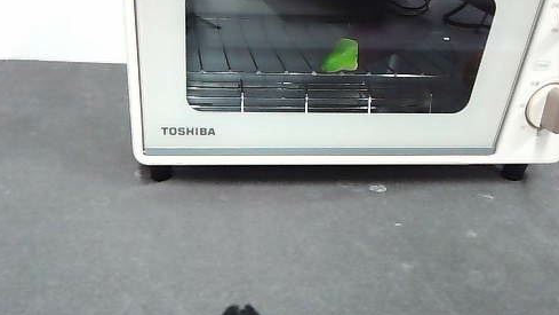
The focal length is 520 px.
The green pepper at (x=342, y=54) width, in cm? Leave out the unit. 2.2
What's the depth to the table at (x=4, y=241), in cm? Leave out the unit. 36.1
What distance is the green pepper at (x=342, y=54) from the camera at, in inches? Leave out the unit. 15.2
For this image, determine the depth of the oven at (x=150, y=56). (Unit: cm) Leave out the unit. 36.4
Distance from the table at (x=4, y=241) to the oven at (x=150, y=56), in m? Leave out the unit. 0.164
